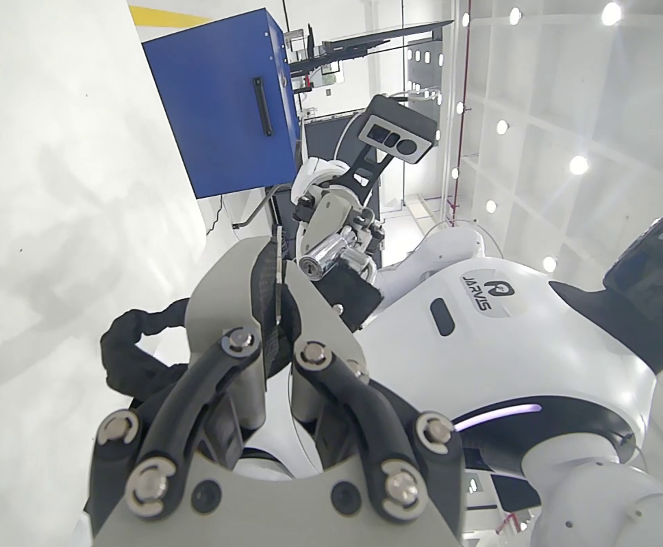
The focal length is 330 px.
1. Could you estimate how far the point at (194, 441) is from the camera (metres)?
0.066
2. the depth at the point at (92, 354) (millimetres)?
326
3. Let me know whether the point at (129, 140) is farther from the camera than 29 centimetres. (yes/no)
Yes.
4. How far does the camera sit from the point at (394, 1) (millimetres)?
6065
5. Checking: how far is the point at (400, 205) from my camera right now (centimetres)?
696.0
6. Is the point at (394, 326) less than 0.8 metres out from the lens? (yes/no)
Yes.
